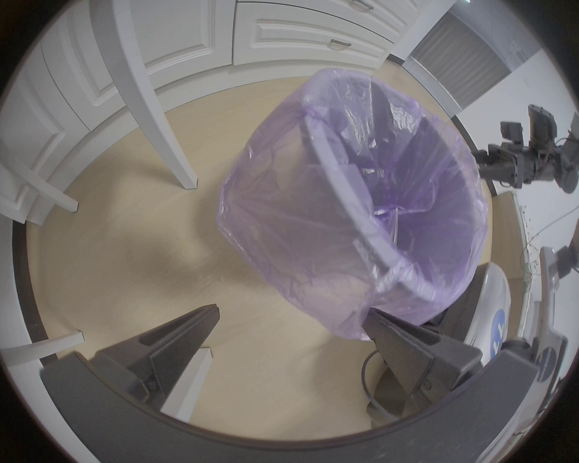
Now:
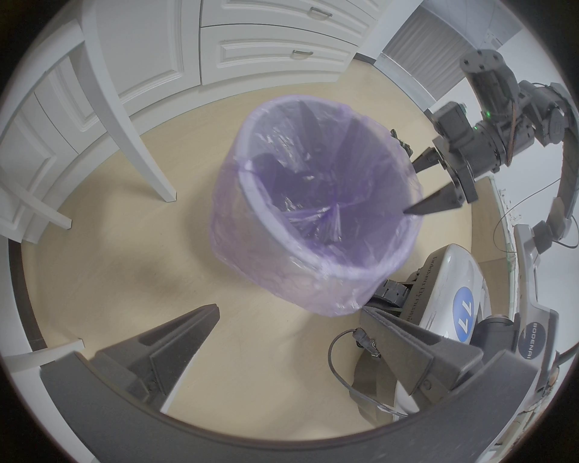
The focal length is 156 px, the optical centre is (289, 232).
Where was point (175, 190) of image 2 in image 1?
[197, 176]
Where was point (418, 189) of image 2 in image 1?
[482, 202]
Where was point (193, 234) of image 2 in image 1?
[214, 228]
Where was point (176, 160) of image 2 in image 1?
[200, 143]
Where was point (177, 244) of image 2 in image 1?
[195, 239]
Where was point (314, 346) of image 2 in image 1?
[338, 361]
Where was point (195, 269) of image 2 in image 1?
[215, 269]
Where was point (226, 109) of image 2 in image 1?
[256, 93]
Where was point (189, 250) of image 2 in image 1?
[209, 246]
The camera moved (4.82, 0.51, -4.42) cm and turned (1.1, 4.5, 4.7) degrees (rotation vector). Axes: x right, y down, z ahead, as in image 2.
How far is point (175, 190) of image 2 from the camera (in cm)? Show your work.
Same point in image 1: (197, 176)
Lens distortion: too large to triangulate
Depth by eye ≈ 31.8 cm
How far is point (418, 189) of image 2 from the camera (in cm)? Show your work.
Same point in image 1: (482, 202)
Lens distortion: too large to triangulate
Depth by eye ≈ 17.1 cm
